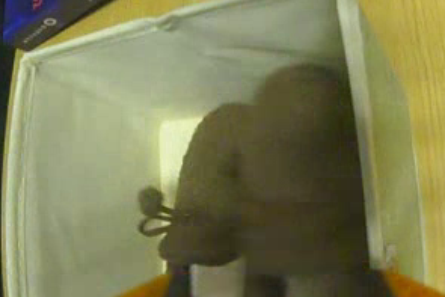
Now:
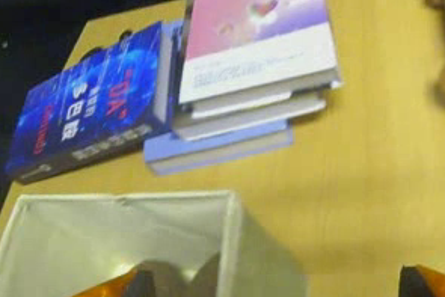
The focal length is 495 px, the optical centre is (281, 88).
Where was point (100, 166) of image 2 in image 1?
[117, 2]
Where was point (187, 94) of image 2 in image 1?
out of view
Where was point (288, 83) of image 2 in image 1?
out of view
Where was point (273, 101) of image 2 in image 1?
out of view
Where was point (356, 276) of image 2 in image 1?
out of view
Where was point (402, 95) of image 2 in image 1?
out of view
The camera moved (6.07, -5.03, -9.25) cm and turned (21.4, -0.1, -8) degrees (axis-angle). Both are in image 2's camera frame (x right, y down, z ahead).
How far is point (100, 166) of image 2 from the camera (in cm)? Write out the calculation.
Match in image 1: (117, 2)
Lens distortion: too large to triangulate
Depth by eye ~ 59.9 cm
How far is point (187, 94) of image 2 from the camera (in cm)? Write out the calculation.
Match in image 1: out of view, so can't triangulate
Depth by eye ~ 49.9 cm
